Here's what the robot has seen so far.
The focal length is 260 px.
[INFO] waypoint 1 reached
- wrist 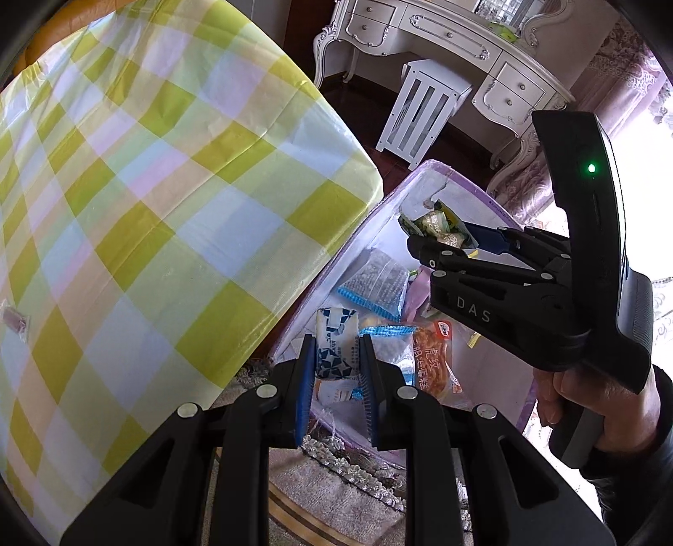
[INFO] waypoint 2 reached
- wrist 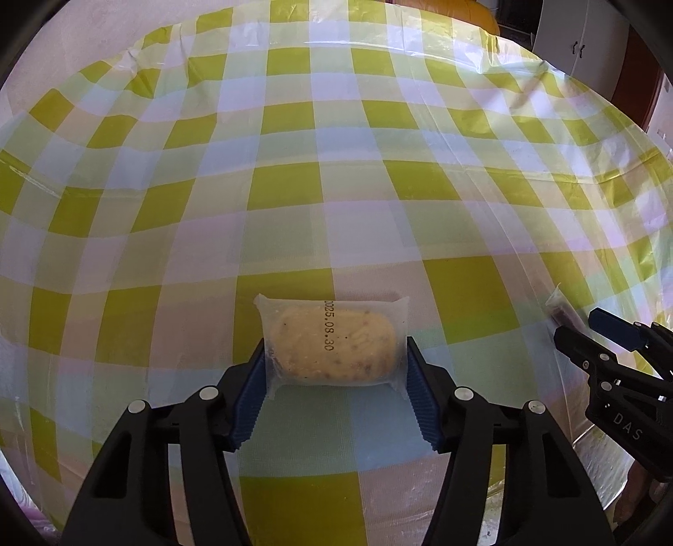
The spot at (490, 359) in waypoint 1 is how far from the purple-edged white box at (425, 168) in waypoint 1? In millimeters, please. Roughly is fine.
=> It comes to 273 millimeters.
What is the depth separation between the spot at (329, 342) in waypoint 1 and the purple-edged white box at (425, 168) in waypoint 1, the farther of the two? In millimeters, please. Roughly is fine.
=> Depth difference is 165 millimeters.
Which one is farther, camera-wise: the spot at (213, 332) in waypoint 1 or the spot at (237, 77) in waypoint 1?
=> The spot at (237, 77) in waypoint 1 is farther.
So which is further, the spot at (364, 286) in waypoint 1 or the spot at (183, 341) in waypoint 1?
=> The farther one is the spot at (364, 286) in waypoint 1.
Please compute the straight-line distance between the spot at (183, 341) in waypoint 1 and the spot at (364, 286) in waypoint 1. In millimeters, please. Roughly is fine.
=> 204 millimeters
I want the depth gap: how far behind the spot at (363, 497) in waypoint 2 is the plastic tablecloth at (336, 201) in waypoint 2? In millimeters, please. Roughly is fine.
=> Around 93 millimeters, I think.
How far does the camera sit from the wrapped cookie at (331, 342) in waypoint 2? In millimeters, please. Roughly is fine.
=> 106 millimeters from the camera.
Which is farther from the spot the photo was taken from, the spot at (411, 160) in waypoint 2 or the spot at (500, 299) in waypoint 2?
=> The spot at (411, 160) in waypoint 2 is the more distant one.
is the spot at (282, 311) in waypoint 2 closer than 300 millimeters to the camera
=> yep
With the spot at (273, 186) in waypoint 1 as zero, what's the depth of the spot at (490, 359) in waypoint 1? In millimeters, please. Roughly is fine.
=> About 123 millimeters further away.
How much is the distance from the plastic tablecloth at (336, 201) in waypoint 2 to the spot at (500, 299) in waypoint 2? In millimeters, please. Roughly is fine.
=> Looks like 132 millimeters.
